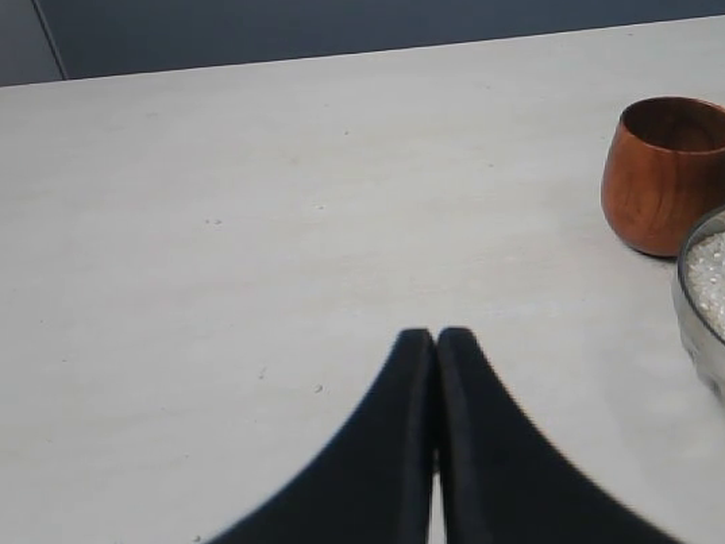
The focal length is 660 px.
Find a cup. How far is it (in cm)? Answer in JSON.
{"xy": [671, 173], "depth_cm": 35.3}
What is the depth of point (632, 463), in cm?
28.9
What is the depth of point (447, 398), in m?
0.092
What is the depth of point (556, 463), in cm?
7.5
